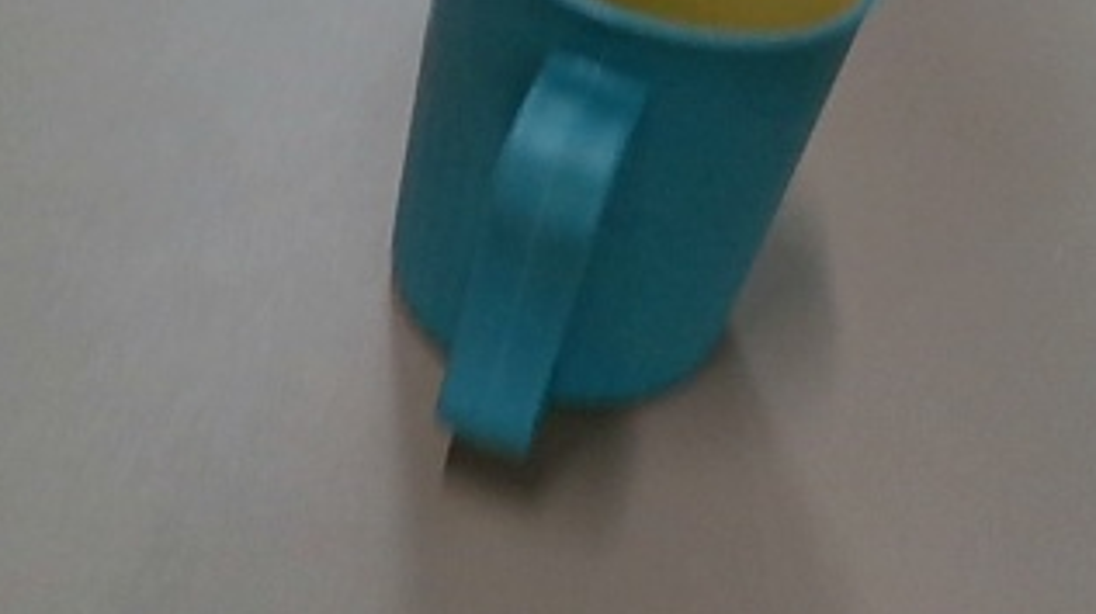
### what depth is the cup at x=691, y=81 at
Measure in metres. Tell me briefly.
In camera coordinates, the cup at x=691, y=81 has a depth of 0.221 m.

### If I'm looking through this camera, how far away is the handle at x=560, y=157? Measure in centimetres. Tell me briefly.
The depth of the handle at x=560, y=157 is 21.2 cm.

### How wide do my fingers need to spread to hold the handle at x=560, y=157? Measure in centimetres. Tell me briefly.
Edge to edge, the handle at x=560, y=157 spans 1.7 cm.

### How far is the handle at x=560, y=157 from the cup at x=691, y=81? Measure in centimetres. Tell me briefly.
Between the handle at x=560, y=157 and the cup at x=691, y=81, the distance is 2.6 cm.

